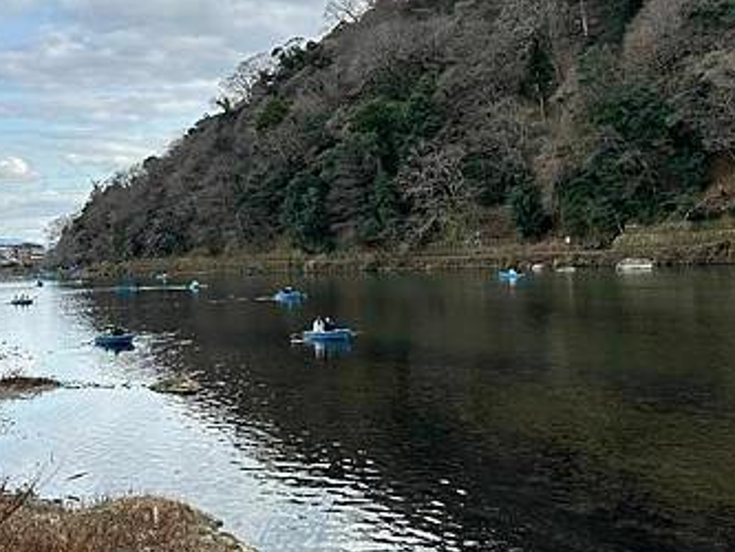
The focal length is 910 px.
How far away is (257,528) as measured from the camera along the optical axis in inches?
596

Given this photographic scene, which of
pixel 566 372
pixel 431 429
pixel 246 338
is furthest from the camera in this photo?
pixel 246 338

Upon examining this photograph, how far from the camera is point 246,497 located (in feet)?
55.9

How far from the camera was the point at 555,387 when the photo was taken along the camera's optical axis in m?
24.7

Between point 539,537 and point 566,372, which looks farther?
point 566,372

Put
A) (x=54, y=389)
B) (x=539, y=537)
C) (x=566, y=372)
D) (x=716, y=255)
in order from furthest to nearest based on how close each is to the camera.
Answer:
1. (x=716, y=255)
2. (x=54, y=389)
3. (x=566, y=372)
4. (x=539, y=537)

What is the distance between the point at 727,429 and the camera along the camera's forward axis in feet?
61.4

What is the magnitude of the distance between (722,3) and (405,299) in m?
36.1

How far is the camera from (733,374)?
2440 cm

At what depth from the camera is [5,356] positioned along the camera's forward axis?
44.0m

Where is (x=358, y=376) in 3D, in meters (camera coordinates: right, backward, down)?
(-0.29, -30.04, 3.28)

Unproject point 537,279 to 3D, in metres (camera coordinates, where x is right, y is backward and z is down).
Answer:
(12.02, -64.23, 0.20)

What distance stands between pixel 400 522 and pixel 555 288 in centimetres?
4263

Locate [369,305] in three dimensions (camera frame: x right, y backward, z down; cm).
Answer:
(14, -5495, 177)

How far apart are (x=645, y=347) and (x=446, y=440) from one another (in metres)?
12.4

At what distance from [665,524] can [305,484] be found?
271 inches

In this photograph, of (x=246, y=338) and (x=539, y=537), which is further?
(x=246, y=338)

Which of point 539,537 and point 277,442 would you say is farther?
point 277,442

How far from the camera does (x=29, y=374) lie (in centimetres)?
3671

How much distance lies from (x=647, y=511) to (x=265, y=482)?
736 cm

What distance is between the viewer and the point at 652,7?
7836cm

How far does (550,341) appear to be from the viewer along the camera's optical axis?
33361mm

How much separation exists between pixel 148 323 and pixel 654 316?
31726 mm
